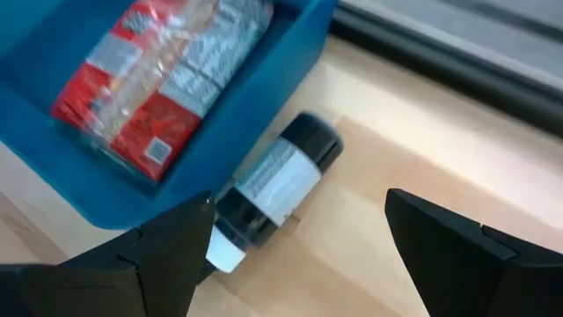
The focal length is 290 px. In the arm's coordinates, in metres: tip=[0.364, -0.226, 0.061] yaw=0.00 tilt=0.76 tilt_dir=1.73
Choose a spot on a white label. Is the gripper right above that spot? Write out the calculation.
White label: pixel (276, 184)
Spot straight below the gripper: (314, 229)
Gap right in the picture ≈ -0.018 m
Gap up in the picture ≈ 0.019 m
Picture right, in the arm's axes = (cos(yaw), sin(yaw)) = (cos(0.00), sin(0.00)) = (1.000, 0.000)
Picture up, in the arm's axes = (-sin(yaw), cos(yaw)) = (0.000, 1.000)
Move = gap right × picture right + gap up × picture up = -0.018 × (1.000, 0.000) + 0.019 × (0.000, 1.000) = (-0.018, 0.019) m
Goal = tip + move = (0.364, -0.226) + (-0.018, 0.019) = (0.346, -0.207) m
Distance to move = √((-0.018)² + 0.019²) = 0.026 m
Lined up (within 0.02 m)? 0.026 ≥ 0.02, so no
